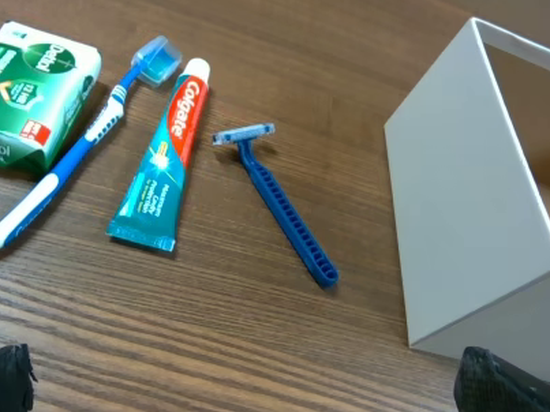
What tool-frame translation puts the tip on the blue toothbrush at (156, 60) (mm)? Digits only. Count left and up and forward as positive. [61, 32, 242]
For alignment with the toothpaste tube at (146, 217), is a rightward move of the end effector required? No
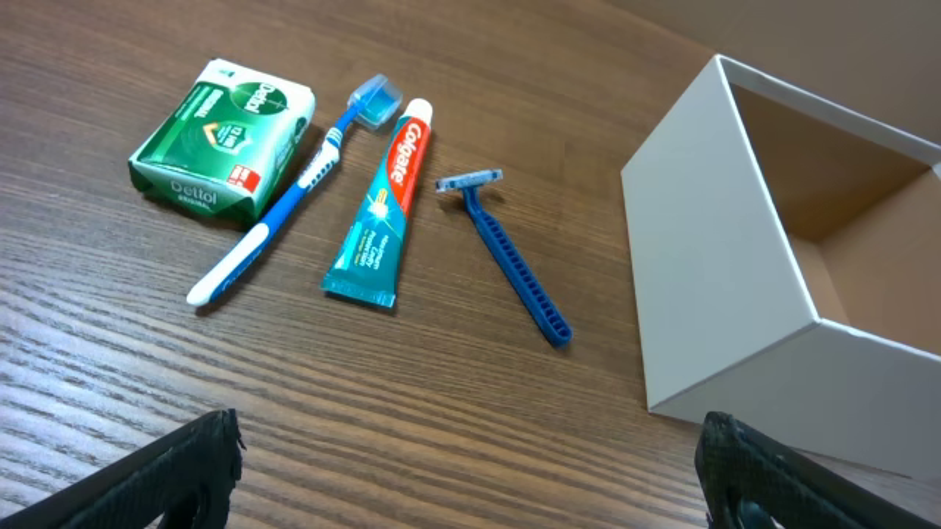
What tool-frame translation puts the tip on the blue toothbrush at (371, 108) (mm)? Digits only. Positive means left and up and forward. [62, 30, 237]
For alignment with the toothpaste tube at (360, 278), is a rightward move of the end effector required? No
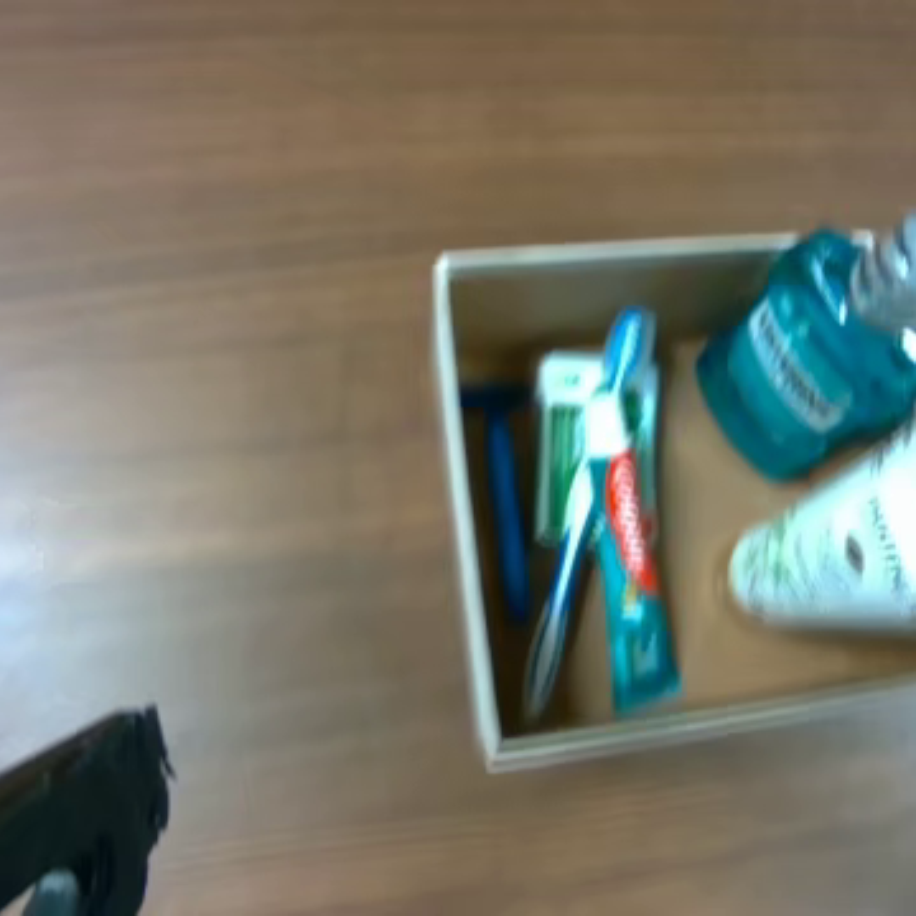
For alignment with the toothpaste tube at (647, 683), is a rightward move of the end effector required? Yes
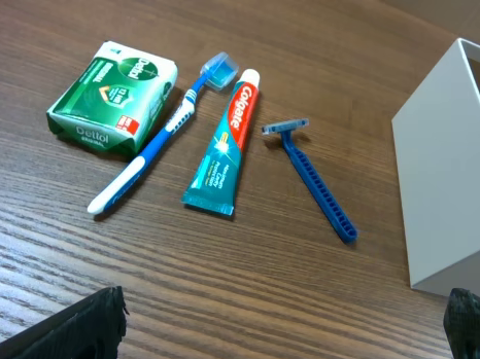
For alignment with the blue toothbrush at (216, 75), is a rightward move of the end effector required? No
